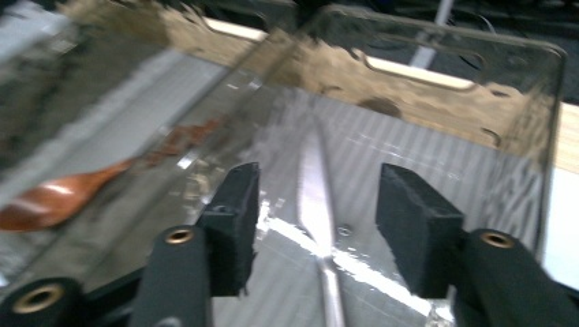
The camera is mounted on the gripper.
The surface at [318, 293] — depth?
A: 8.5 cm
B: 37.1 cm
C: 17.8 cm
C
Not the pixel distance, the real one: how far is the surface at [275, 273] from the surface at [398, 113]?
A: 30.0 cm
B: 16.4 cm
B
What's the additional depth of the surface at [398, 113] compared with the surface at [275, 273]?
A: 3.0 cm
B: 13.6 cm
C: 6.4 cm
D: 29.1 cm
C
